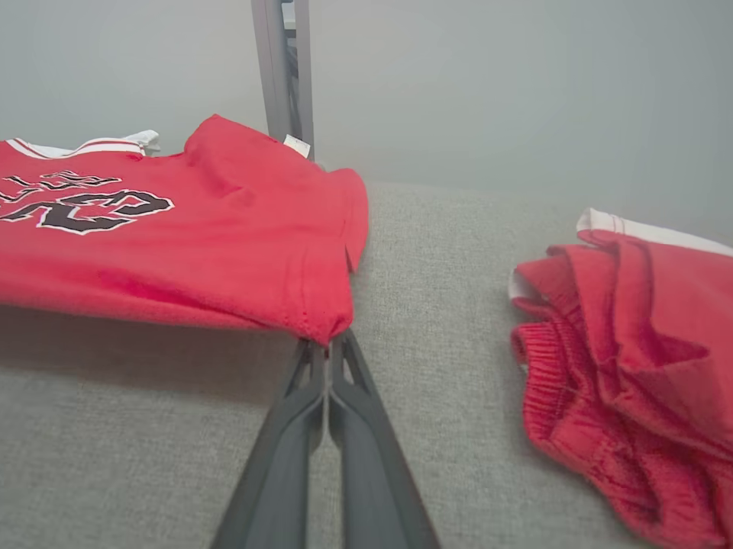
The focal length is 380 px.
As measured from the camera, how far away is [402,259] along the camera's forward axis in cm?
23.7

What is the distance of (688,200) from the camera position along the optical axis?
22.57 inches

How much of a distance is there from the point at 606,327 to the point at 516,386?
0.152 feet

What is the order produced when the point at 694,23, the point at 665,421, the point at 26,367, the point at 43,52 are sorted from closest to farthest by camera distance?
the point at 665,421, the point at 26,367, the point at 694,23, the point at 43,52

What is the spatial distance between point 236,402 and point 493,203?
0.789 feet

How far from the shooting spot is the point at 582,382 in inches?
5.52

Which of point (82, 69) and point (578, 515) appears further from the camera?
point (82, 69)

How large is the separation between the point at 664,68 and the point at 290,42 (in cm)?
45.3

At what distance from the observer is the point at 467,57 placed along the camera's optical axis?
50.2 cm

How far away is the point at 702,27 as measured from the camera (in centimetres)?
45.4

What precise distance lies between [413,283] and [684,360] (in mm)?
124

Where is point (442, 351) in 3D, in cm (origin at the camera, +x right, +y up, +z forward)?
(3.6, -3.7, 18.2)

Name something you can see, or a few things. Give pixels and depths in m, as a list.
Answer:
- shorts (665, 365): 0.112 m

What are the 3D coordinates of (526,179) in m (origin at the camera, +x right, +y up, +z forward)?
(0.227, 0.135, 0.583)

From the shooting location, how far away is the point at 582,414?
5.22 inches

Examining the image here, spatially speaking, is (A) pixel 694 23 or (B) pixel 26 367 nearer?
(B) pixel 26 367

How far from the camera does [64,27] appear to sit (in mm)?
509

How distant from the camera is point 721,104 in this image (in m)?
0.497
